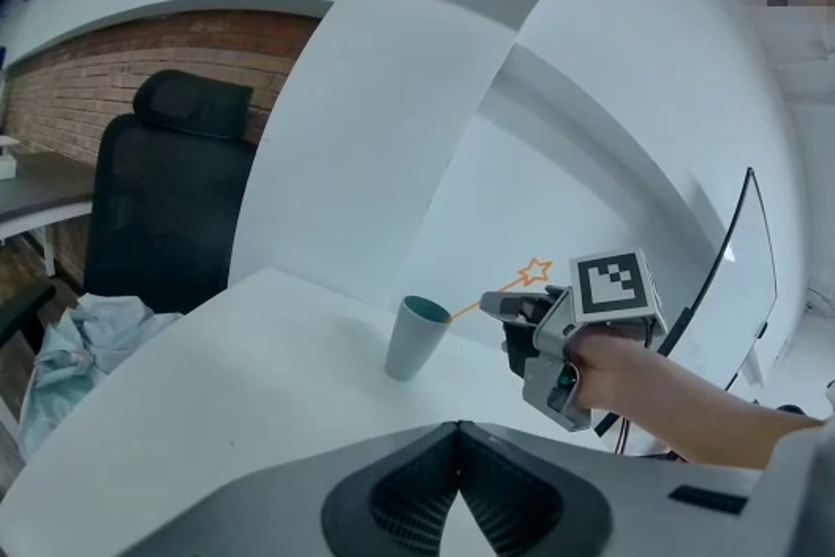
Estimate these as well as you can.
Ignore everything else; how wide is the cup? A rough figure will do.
Best guess: 66 mm.
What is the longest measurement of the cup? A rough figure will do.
Maybe 134 mm.
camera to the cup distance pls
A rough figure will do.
It's about 317 mm away.
